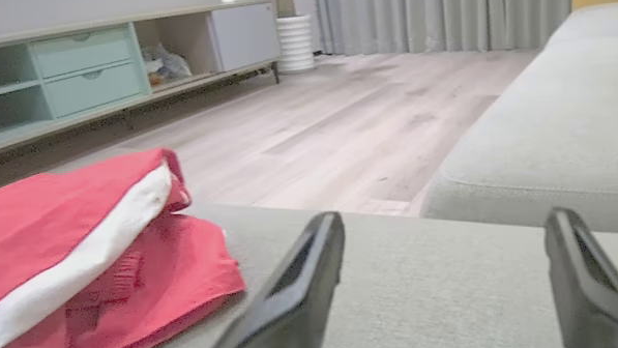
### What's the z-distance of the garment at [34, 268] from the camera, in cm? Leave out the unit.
34

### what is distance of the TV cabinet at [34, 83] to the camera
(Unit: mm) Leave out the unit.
2120

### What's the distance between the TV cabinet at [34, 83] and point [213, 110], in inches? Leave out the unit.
32

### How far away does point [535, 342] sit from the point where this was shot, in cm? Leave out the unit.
26

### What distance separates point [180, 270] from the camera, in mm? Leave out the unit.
394

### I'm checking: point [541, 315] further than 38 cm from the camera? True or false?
false

